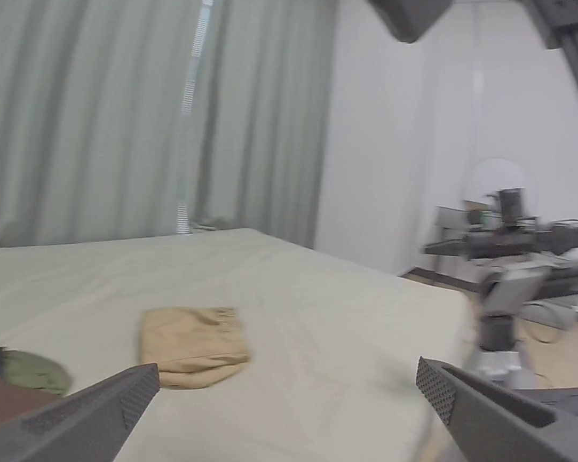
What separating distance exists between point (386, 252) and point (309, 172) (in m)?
0.958

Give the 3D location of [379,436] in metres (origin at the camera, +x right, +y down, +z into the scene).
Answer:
(0.156, 0.352, 0.396)

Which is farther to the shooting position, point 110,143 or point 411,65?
point 411,65

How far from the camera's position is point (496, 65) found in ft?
6.746

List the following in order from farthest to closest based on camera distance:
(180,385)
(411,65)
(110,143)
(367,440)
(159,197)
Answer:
(411,65) > (159,197) > (110,143) > (180,385) > (367,440)

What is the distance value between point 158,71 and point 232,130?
593 millimetres

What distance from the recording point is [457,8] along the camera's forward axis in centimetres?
214.4

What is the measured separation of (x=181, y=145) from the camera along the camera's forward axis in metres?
1.488

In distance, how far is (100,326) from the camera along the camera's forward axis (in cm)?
57.3

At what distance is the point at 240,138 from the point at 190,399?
5.320 feet

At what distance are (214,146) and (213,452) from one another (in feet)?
5.183

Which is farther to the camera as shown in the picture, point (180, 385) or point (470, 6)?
point (470, 6)

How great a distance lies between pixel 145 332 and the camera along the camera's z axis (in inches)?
21.61

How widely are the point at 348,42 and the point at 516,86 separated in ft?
5.491

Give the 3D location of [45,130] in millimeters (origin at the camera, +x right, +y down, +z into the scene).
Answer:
(-1079, -445, 929)

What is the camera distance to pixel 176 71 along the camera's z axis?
133.2 centimetres

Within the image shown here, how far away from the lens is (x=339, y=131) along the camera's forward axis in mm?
2398

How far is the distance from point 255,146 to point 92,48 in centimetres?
118.6

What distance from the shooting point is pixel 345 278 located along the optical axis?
120.1 cm

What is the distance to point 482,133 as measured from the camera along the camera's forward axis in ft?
7.331

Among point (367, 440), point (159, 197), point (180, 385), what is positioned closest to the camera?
point (367, 440)

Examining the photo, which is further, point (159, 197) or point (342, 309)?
point (159, 197)

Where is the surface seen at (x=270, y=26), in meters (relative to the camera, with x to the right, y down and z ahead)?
(-0.128, -1.465, 1.708)
